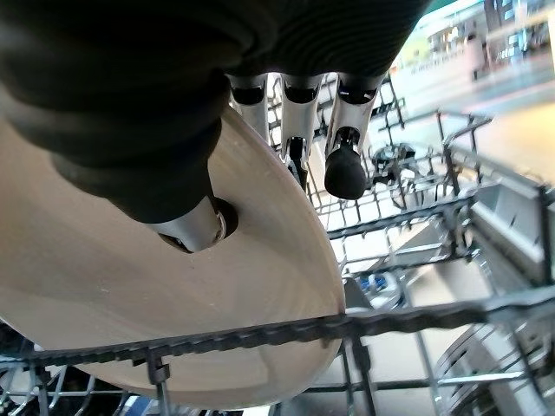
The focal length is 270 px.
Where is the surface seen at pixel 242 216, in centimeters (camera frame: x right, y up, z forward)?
(-0.9, 0.1, 10.9)

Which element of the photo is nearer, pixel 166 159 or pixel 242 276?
pixel 166 159

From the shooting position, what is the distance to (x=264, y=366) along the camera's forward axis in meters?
0.157

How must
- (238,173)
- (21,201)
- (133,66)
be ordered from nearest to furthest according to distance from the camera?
(133,66), (238,173), (21,201)

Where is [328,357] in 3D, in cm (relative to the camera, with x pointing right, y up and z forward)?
(3.0, -6.5, 13.0)

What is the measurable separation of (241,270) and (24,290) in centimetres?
12.2

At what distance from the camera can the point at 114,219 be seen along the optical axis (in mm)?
126

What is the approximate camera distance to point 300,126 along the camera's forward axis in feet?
0.513

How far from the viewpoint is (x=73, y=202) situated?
12.5 centimetres

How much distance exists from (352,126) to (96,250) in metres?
0.138

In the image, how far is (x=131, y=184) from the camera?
57 mm

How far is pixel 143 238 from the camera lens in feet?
0.425

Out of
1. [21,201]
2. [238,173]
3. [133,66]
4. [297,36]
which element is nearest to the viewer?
[133,66]

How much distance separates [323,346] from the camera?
0.422 feet

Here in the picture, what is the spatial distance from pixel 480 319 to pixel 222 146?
0.087 meters

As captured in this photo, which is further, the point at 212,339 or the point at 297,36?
the point at 212,339

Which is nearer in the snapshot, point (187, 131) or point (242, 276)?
point (187, 131)

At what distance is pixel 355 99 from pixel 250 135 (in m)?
0.062

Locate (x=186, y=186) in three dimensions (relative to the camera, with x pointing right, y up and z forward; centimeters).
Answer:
(-1.8, 0.8, 6.4)

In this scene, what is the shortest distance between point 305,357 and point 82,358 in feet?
0.361

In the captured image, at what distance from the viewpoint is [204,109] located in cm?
5.4

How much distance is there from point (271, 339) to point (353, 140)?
0.096 m

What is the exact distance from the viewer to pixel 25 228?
0.441ft
